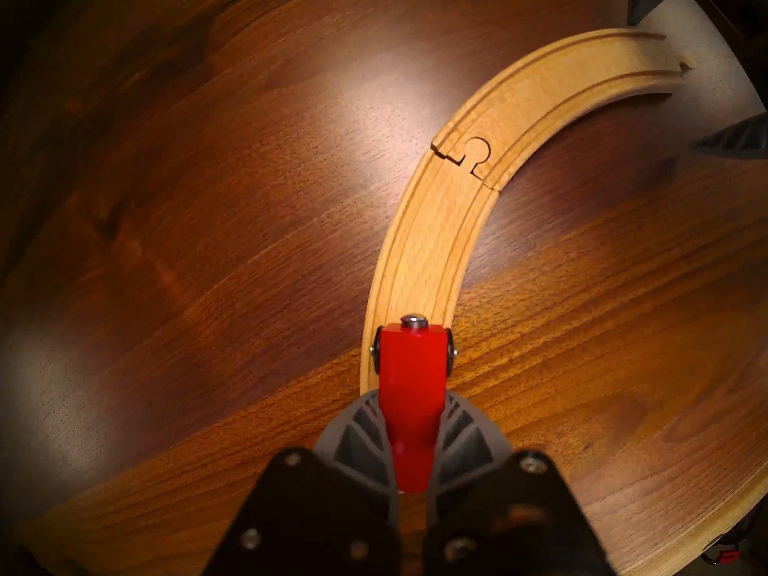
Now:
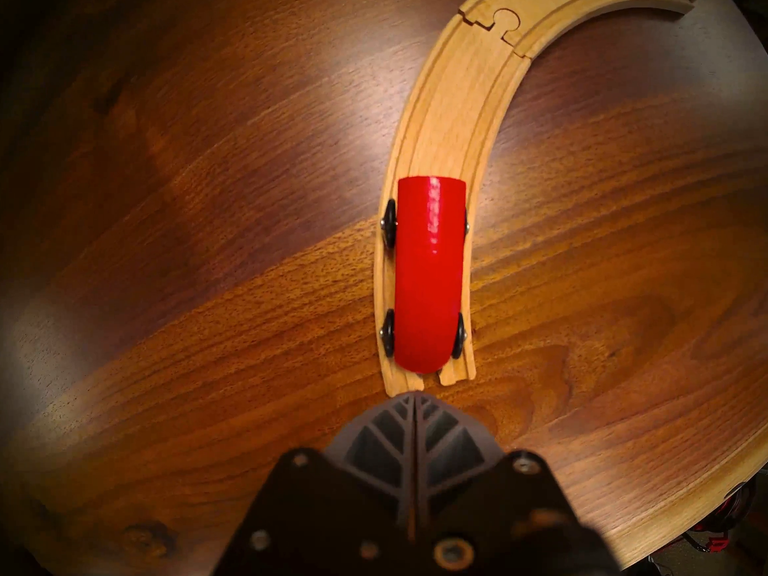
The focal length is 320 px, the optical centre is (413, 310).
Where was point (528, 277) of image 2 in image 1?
[506, 388]
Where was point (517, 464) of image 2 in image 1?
on the gripper
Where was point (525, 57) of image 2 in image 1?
[494, 190]
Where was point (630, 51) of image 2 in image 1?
[608, 153]
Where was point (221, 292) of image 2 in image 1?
[237, 410]
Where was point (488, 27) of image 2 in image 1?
[459, 161]
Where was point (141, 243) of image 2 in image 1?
[162, 365]
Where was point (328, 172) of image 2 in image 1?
[324, 306]
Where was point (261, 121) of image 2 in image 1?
[261, 260]
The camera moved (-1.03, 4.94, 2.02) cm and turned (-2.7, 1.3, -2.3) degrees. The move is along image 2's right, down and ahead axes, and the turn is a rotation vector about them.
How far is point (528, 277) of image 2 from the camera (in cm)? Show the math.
In image 1: (506, 388)
Lens distortion: small
Corrected for the turn = (506, 388) rotated by (2.7, -1.3, 2.3) degrees = (494, 375)
Disparity in y = 375 − 277 = 98 px
Pixels from centre = 375 − 310 = 65 px
Depth = (focal length × move down − pixels from centre × move ahead) / disparity = (320 × 4.94 − 65 × 2.02) / 98 = (1580.8 − 131.3) / 98 = 1449.5 / 98 = 14.8 cm
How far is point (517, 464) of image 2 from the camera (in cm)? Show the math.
In image 1: it moves with the camera, so can't triangulate
Depth by eye ≈ 7.6 cm
